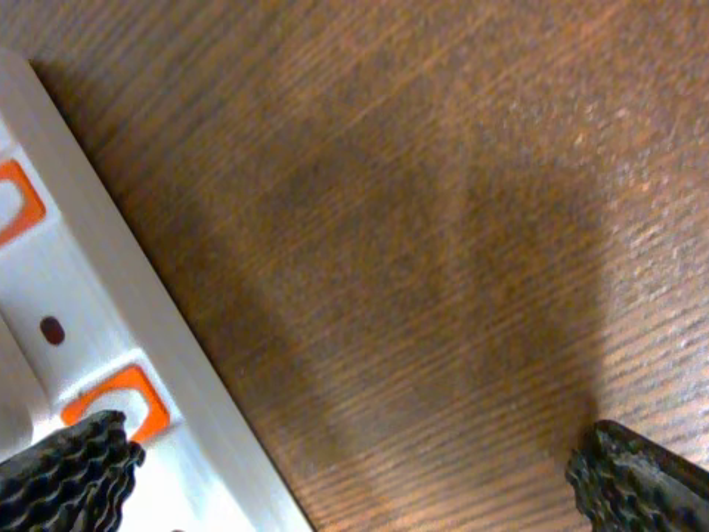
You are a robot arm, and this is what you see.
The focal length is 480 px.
Measured in 3D, the distance from pixel <256, 160> to pixel <362, 481> is 8 centimetres.
Looking through the camera, pixel <424, 315> is about 10 centimetres away.
The camera is separated from pixel <457, 209> by 10 centimetres.
The depth at pixel <706, 220> is 8 centimetres.
